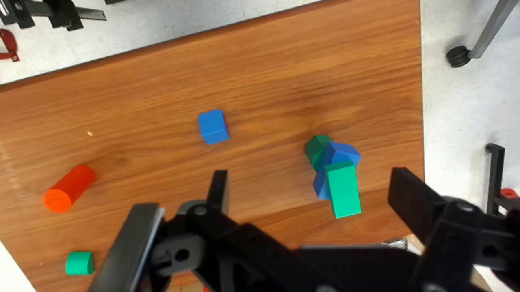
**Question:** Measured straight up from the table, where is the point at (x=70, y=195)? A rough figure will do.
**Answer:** 0.06 meters.

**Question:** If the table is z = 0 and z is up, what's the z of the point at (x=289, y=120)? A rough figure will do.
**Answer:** 0.00 meters.

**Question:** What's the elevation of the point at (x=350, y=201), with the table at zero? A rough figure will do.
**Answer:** 0.08 meters.

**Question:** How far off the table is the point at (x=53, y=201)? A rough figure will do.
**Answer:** 0.06 meters.

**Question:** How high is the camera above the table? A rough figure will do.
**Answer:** 0.36 meters.

